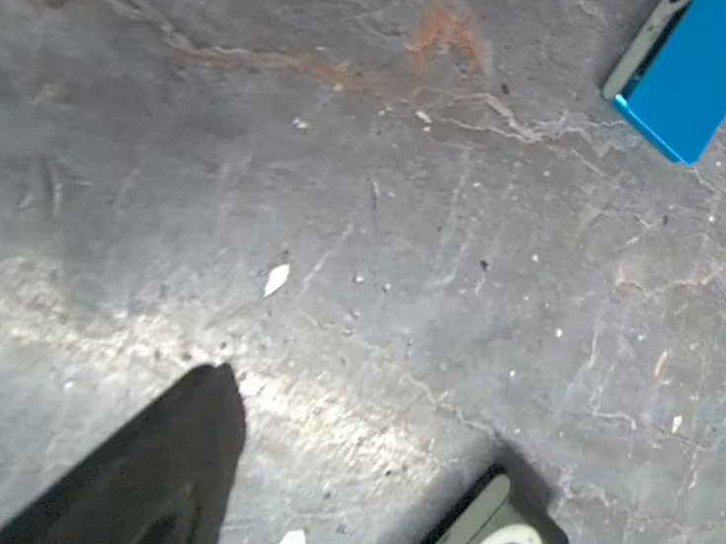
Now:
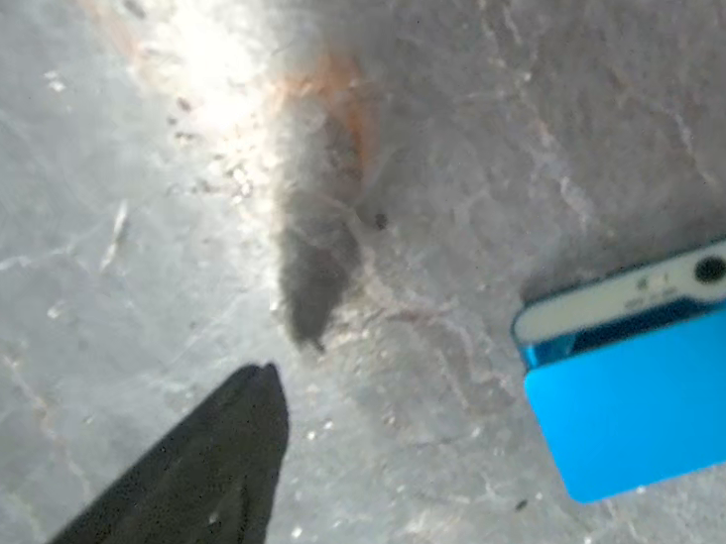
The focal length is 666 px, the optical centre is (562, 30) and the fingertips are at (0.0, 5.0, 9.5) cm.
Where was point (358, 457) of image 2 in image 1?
[566, 253]
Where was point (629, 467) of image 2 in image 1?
[702, 124]
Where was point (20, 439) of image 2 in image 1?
[377, 385]
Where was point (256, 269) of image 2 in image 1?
[456, 166]
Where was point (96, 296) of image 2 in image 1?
[379, 248]
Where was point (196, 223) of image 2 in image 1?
[412, 159]
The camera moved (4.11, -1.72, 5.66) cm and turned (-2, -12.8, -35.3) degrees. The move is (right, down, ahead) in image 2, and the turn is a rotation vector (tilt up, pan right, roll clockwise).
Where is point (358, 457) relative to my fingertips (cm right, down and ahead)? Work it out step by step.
Match in image 1: (566, 253)
Lens distortion: small
With the camera's turn undone = (566, 253) rotated by (2, 12.8, 35.3) degrees = (583, 235)
Disparity in x = 583 - 358 = 225 px
Pixels from centre = 583 - 562 = 21 px
Depth = (focal length · move right - pixels from centre · move ahead) / disparity = (666 · 4.11 - 21 · 5.66) / 225 = (2737.26 - 118.86) / 225 = 2618.4 / 225 = 11.6 cm
Right of the camera ≈ -3.6 cm
Down from the camera ≈ 7.0 cm
From the fingertips = (right, down, depth) - fingertips = (-3.6, 7.0, 11.6) - (0.0, 5.0, 9.5) = (-3.6, 2.0, 2.1) cm
If I closed now, would that point be between the fingertips? no
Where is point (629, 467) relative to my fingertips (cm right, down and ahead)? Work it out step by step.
Match in image 1: (702, 124)
Lens distortion: small
With the camera's turn undone = (702, 124) rotated by (2, 12.8, 35.3) degrees = (776, 220)
Disparity in y = 220 - 467 = -247 px
Pixels from centre = 220 - 30 = 190 px
Depth = (focal length · move down - pixels from centre · move ahead) / disparity = (666 · (-1.72) - 190 · 5.66) / (-247) = (-1145.52 - 1075.4) / (-247) = -2220.92 / (-247) = 9.0 cm
Right of the camera ≈ 0.9 cm
Down from the camera ≈ 5.6 cm
From the fingertips = (right, down, depth) - fingertips = (0.9, 5.6, 9.0) - (0.0, 5.0, 9.5) = (0.9, 0.6, -0.5) cm
If I closed now, would that point be between the fingertips? yes
